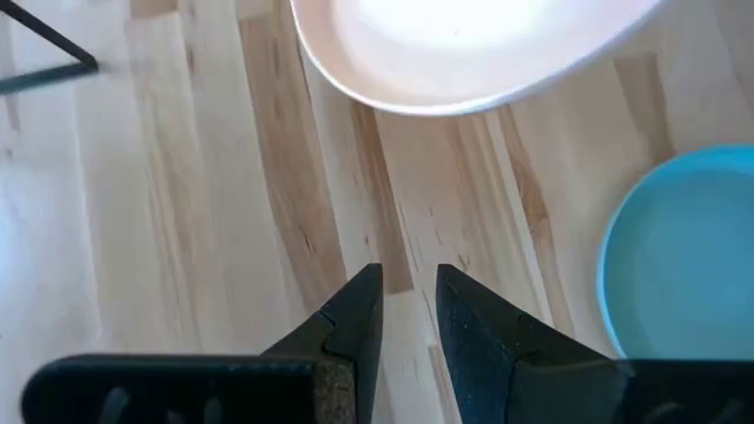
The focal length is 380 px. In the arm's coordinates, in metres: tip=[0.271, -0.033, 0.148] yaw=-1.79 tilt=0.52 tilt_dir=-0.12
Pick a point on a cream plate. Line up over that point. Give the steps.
Cream plate: at (458, 53)
Going straight down, the gripper lands at: (408, 280)
Offset right in the image: about 0.019 m
Offset up in the image: about 0.089 m
Image right, in the arm's axes = (cos(yaw), sin(yaw)) = (cos(-1.79), sin(-1.79)) = (-0.217, -0.976)
Image up, in the arm's axes = (-sin(yaw), cos(yaw)) = (0.976, -0.217)
Move = offset right * image right + offset up * image up = 0.019 * (-0.217, -0.976) + 0.089 * (0.976, -0.217) = (0.083, -0.038) m
New position = tip + move = (0.271, -0.033) + (0.083, -0.038) = (0.354, -0.071) m
Length of the move = sqrt(0.083^2 + (-0.038)^2) = 0.091 m
Lined up to begin with (within 0.02 m)? 0.091 >= 0.02, so no
